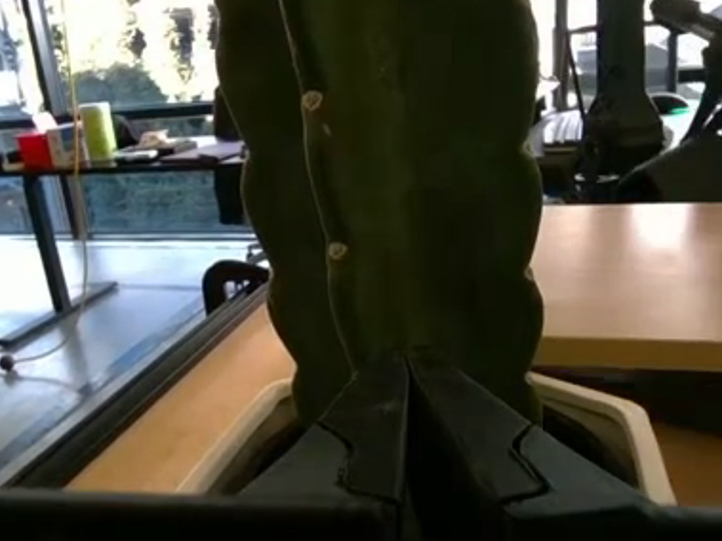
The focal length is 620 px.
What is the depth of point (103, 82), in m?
3.787
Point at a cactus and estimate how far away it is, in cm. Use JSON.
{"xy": [378, 54], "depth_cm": 10.6}
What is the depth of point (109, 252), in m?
3.989
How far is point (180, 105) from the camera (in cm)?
369.5
